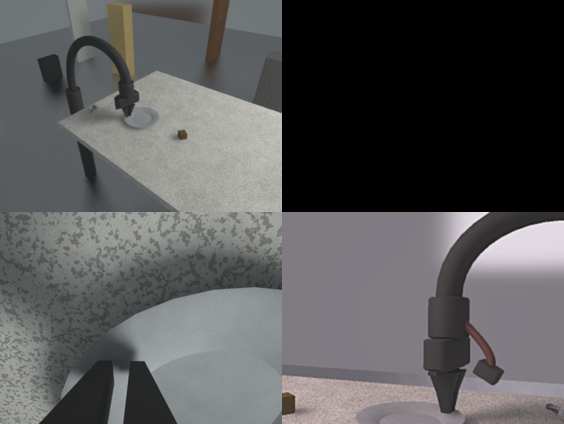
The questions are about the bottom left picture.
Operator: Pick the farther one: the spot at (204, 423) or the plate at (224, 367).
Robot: the spot at (204, 423)
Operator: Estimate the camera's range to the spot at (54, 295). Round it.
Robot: around 0.08 meters
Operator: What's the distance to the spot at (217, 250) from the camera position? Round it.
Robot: around 0.07 meters
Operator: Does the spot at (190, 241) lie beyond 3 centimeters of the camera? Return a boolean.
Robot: true
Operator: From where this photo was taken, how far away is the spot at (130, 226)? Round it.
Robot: around 0.07 meters
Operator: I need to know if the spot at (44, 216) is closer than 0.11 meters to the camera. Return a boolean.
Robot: true
